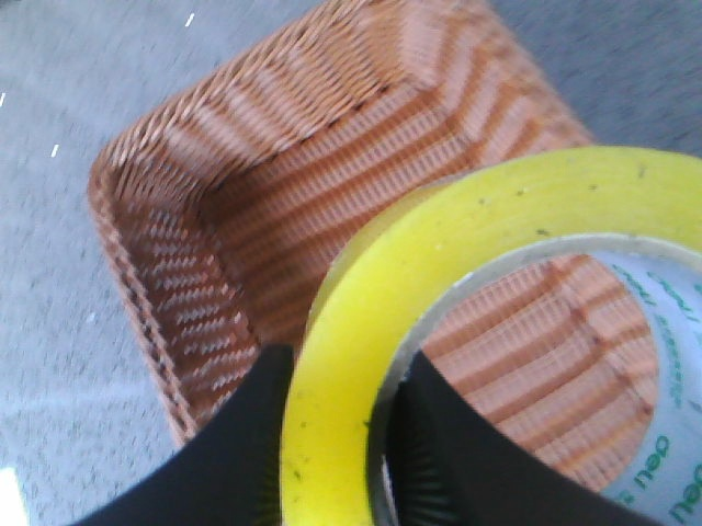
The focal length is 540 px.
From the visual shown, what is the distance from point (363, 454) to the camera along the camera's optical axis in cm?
8.7

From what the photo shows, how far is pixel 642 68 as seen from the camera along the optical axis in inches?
12.51

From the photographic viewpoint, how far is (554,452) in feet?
0.90

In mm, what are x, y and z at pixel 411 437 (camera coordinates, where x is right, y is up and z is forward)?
(9, -31, 84)

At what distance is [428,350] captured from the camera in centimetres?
30.1

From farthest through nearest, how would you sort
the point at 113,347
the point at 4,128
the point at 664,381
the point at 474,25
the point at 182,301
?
the point at 4,128
the point at 113,347
the point at 182,301
the point at 474,25
the point at 664,381

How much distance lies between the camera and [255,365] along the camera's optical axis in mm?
98

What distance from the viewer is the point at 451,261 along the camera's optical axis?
0.09 metres

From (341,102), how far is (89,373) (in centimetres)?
24.3

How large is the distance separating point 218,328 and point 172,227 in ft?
0.23

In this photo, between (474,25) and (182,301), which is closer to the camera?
(474,25)

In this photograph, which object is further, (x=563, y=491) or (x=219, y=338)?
(x=219, y=338)

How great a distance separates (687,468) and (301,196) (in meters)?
0.25

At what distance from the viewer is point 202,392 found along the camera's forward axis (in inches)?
11.08

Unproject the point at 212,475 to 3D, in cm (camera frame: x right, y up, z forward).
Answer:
(-1.7, -2.9, 6.7)

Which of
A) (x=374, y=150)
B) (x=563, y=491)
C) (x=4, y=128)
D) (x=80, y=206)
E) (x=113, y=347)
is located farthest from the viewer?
(x=4, y=128)

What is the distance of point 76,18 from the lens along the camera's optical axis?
424 millimetres

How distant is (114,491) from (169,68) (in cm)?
28.7

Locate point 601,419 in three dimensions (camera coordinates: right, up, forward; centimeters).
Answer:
(12.6, -9.1, 27.3)

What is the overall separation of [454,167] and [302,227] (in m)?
0.10

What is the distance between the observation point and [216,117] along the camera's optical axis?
1.040 ft

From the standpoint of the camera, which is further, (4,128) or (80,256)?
(4,128)
